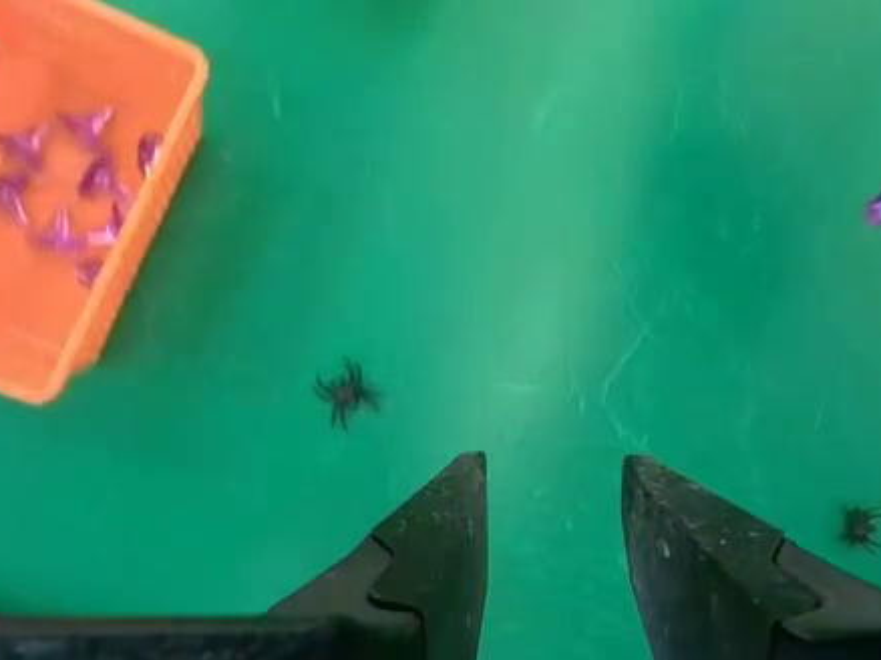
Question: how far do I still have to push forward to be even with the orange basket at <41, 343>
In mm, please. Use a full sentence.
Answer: Along the tool axis, the orange basket at <41, 343> sits beyond the tool tip by 179 mm.

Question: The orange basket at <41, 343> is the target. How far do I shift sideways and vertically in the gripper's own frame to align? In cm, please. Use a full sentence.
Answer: The in-plane displacement from the gripper axis to the orange basket at <41, 343> amounts to 21.6 cm left and 3.2 cm down.

